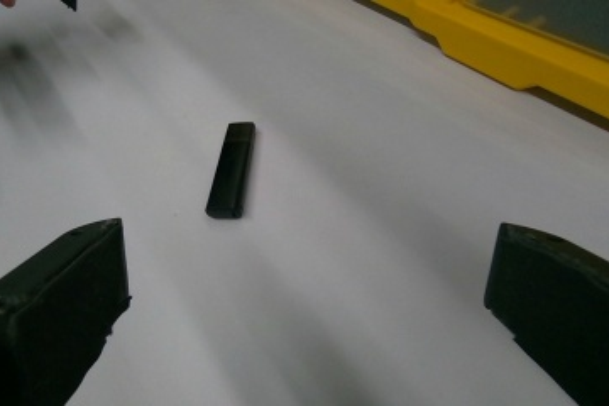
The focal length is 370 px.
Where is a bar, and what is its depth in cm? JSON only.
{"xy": [229, 170], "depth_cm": 19.5}
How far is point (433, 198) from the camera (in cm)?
17.4
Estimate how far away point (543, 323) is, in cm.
7.5
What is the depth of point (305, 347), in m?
0.15
